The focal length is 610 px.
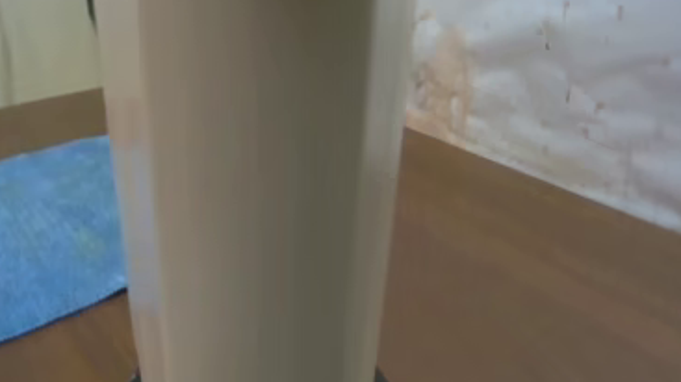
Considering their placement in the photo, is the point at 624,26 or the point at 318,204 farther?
the point at 624,26

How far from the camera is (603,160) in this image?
542 millimetres

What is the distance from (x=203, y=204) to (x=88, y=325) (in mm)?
369

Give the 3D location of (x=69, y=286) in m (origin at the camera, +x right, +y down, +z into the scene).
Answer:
(-0.192, 0.068, 0.409)

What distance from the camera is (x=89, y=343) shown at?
362 mm

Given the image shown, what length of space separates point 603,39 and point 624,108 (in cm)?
5.7

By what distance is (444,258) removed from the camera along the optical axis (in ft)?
1.52

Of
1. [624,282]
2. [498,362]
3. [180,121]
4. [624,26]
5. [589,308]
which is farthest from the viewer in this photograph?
[624,26]

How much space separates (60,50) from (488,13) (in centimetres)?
130.2

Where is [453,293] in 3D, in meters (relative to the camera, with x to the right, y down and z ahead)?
(0.074, 0.069, 0.427)

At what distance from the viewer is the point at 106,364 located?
1.142 feet

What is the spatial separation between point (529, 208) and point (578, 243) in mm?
57

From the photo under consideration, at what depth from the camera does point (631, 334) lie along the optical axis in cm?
39.6

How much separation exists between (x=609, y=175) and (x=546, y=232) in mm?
87

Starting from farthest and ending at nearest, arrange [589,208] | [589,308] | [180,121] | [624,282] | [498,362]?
1. [589,208]
2. [624,282]
3. [589,308]
4. [498,362]
5. [180,121]

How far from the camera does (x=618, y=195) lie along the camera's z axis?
0.54 meters

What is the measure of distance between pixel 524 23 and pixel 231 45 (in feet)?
1.85

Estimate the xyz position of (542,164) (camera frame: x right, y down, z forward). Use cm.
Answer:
(18.2, -2.5, 58.7)

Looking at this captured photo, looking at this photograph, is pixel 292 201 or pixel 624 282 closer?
pixel 292 201

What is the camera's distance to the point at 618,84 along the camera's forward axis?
1.696ft

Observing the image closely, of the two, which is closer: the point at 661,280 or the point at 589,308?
the point at 589,308

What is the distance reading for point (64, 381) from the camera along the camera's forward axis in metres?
0.33

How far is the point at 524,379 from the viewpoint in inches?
14.07
